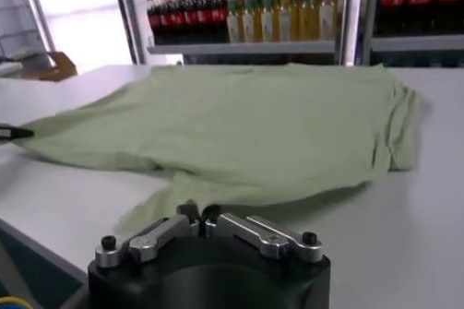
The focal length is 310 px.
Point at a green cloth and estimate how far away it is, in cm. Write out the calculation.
Location: (265, 135)
Edges: (56, 162), (417, 102)
Apparent size = √((417 - 56)² + (162 - 102)²) = 366 px
True size ≈ 52.7 cm
Depth = focal length · true size / apparent size = 310 · 52.7 / 366 = 44.6 cm
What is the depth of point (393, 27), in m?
0.966
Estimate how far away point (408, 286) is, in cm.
21.3
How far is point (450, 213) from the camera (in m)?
0.262
